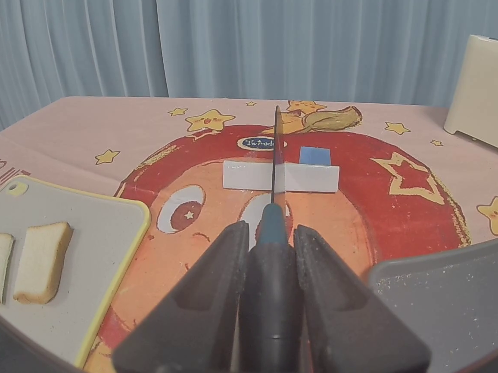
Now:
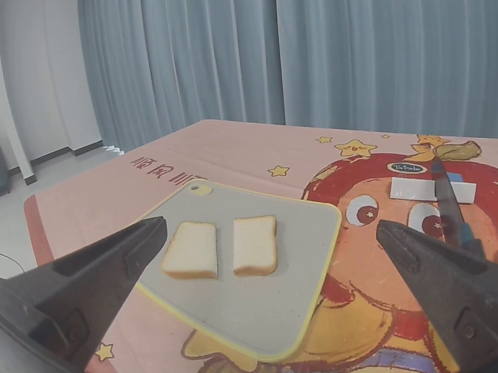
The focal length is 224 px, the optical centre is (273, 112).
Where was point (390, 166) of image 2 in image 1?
[241, 142]
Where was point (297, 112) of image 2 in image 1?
[180, 82]
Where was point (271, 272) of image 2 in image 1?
[48, 300]
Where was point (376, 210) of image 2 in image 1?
[199, 207]
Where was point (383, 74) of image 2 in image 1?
[269, 37]
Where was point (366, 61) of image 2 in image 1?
[252, 23]
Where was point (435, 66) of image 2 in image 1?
[325, 29]
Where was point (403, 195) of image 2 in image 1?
[240, 185]
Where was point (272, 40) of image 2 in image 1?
[150, 1]
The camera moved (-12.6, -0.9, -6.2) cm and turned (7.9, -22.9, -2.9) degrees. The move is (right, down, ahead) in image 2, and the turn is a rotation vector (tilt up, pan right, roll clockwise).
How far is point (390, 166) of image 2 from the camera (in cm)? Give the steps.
Same point in image 1: (241, 142)
Lens distortion: too large to triangulate
Estimated depth ≈ 35.2 cm
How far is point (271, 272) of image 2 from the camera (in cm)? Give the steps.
Same point in image 1: (48, 300)
Lens distortion: too large to triangulate
Estimated depth ≈ 18.6 cm
